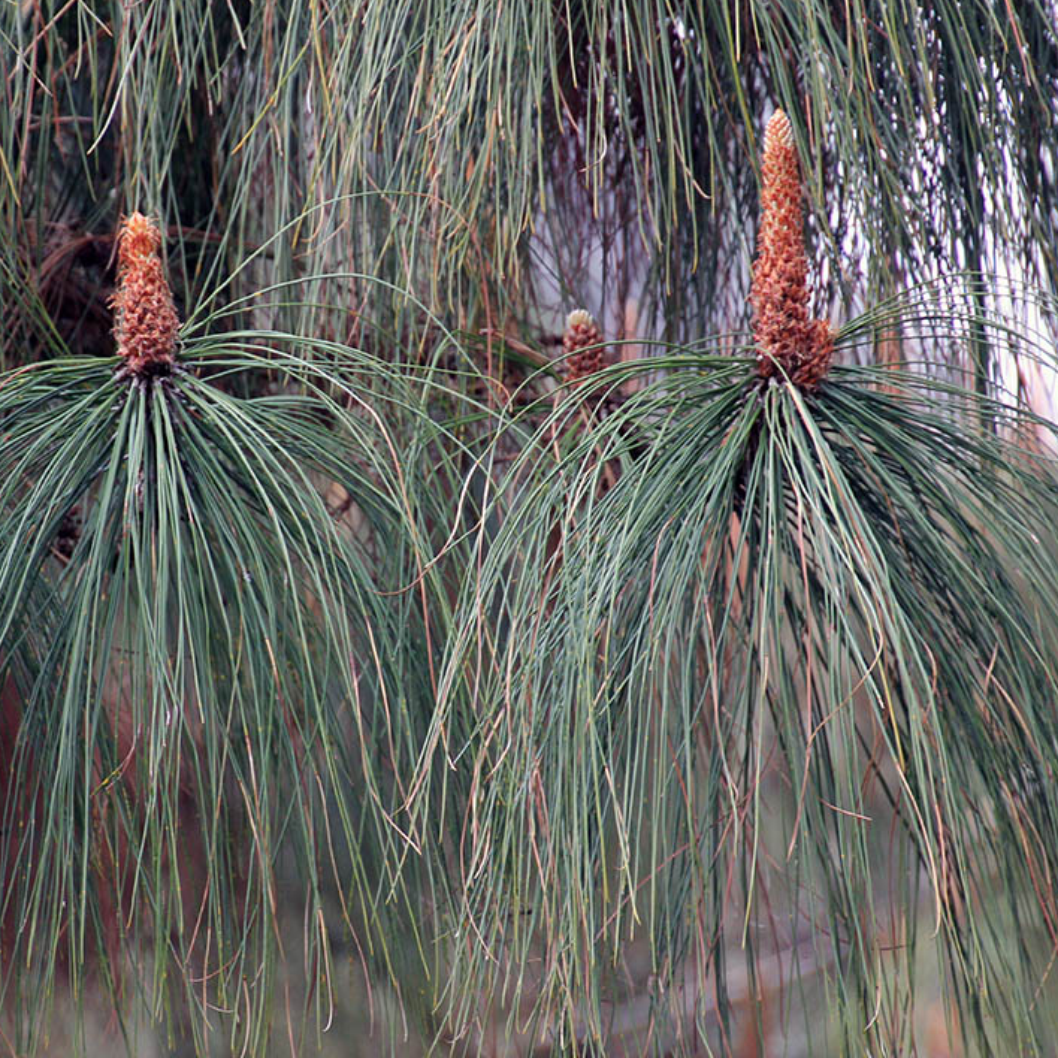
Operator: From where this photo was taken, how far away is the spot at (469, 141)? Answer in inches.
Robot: Roughly 40.3 inches.
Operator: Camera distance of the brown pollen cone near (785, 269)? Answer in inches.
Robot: Roughly 34.6 inches.
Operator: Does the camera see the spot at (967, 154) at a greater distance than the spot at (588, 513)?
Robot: Yes.
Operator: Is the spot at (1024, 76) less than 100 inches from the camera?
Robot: Yes.
